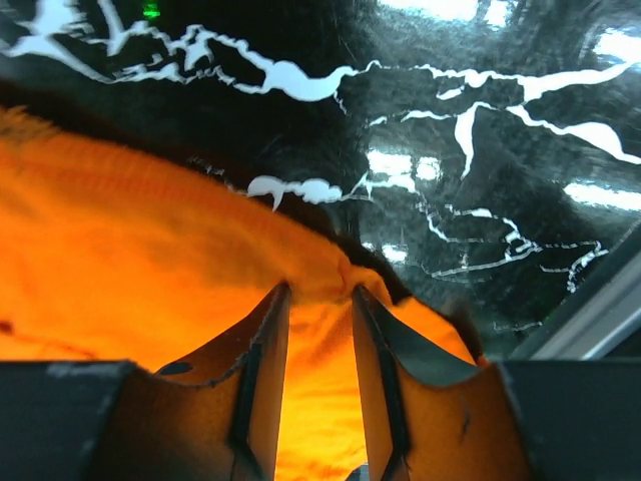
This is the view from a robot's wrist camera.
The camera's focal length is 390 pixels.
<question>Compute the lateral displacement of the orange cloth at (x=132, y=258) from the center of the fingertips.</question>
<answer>6.3 centimetres left</answer>
